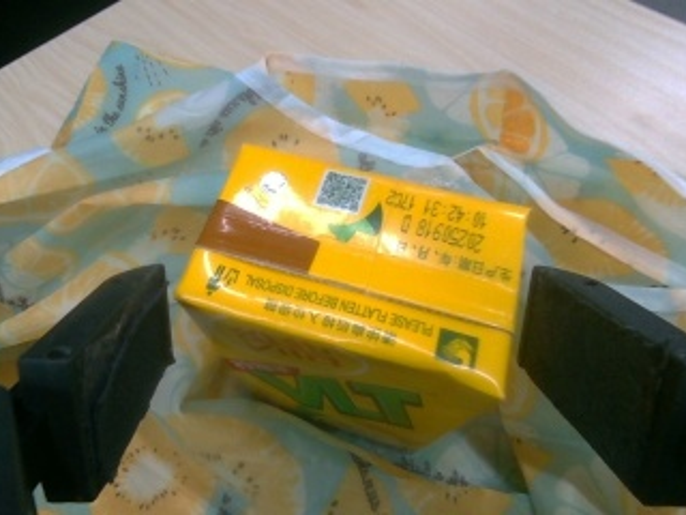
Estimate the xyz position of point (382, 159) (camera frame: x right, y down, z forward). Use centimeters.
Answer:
(1.3, -3.2, 15.5)

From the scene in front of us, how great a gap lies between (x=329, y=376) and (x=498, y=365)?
0.04m

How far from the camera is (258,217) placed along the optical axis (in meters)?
0.10

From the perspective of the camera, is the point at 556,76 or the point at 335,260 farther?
the point at 556,76

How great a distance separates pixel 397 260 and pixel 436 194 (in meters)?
0.02

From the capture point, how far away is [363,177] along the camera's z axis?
3.92 inches

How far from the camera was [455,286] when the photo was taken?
9.0 centimetres

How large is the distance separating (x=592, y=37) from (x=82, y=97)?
278 millimetres

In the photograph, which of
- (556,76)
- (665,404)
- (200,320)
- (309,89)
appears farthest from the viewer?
(556,76)

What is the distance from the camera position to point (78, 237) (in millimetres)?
154

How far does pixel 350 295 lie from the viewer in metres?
0.09

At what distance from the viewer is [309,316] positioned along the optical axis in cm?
8.7

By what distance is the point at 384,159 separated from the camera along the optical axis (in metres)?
0.15

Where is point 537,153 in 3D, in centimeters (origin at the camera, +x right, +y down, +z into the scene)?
(6.6, -3.6, 16.7)

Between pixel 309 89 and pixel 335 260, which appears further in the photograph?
pixel 309 89

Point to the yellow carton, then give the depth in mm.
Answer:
[363,282], 90 mm

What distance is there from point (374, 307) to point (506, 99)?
116 millimetres

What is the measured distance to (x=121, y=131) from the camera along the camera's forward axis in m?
0.16
